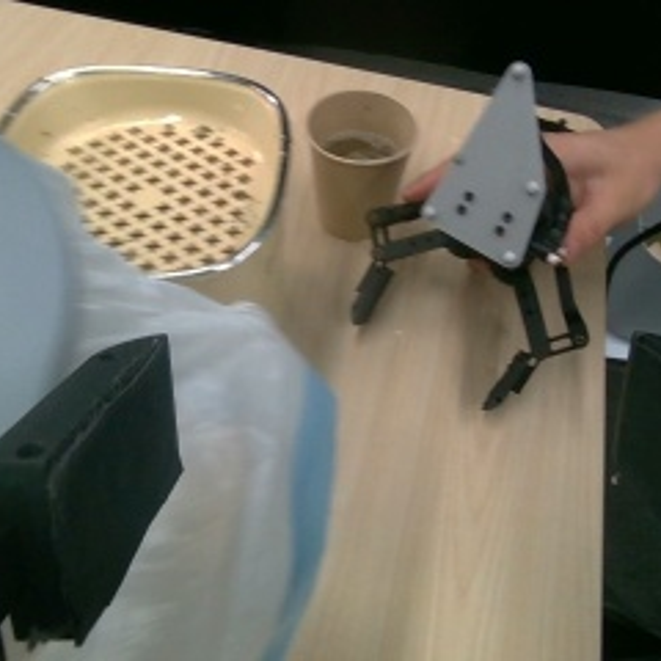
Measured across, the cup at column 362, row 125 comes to 5.7 cm.
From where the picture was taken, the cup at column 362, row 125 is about 41.3 cm away.
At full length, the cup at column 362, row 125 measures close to 9.8 cm.
